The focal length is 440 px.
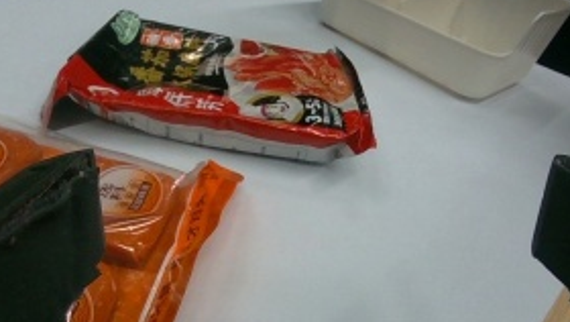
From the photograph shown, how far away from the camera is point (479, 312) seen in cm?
22.3

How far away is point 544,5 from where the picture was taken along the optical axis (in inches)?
17.84

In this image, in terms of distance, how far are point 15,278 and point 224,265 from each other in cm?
15.8

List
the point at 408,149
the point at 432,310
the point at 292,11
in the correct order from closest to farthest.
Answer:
the point at 432,310
the point at 408,149
the point at 292,11

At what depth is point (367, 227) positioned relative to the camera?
0.26 m

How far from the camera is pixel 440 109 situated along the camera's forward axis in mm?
398

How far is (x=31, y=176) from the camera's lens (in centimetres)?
7.2

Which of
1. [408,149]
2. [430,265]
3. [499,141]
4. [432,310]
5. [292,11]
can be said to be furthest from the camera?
[292,11]

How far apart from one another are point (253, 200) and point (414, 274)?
0.314 feet

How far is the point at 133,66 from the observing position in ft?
1.06

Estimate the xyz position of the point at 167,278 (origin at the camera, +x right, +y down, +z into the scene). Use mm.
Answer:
(-49, 49, 183)

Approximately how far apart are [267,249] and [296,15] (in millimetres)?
371

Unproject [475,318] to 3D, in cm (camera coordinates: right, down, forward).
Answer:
(9.3, 7.8, 21.9)

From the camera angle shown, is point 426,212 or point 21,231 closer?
point 21,231

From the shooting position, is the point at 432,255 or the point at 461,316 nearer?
the point at 461,316

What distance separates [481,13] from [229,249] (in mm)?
430

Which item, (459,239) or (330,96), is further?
(330,96)

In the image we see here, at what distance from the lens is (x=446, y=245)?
257mm

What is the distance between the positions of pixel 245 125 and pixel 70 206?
196mm

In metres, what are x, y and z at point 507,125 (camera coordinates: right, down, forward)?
(0.201, -0.032, 0.400)

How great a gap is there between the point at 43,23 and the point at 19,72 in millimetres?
93

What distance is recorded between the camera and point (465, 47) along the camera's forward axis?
0.40 m

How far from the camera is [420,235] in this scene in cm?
26.0
